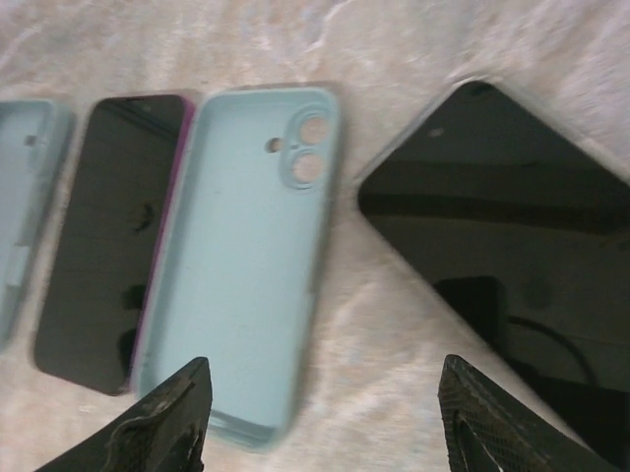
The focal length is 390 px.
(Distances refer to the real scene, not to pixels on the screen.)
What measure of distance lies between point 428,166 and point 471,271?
4.1 cm

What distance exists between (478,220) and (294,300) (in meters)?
0.078

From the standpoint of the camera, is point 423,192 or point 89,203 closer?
point 423,192

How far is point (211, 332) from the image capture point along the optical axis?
171mm

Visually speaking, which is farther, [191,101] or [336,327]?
[191,101]

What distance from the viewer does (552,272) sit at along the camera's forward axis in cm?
12.2

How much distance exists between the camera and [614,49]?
140 millimetres

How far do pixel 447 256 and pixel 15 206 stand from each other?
24.7cm

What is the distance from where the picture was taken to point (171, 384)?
76 millimetres

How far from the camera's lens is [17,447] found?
0.194 metres

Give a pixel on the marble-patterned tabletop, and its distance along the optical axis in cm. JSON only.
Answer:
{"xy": [394, 394], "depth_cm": 14.1}

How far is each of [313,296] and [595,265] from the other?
9.8 centimetres

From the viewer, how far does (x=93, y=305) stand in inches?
7.33

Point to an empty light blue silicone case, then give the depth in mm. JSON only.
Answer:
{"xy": [247, 266], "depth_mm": 171}

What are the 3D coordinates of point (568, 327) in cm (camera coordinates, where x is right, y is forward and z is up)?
(7.7, 11.8, -2.8)

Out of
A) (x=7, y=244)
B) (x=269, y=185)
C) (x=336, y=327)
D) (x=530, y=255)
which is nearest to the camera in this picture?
(x=530, y=255)

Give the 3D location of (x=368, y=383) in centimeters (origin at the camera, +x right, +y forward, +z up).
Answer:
(1.9, 14.5, -5.6)

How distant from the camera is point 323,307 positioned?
156mm

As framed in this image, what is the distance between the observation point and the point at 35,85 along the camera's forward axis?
249 mm
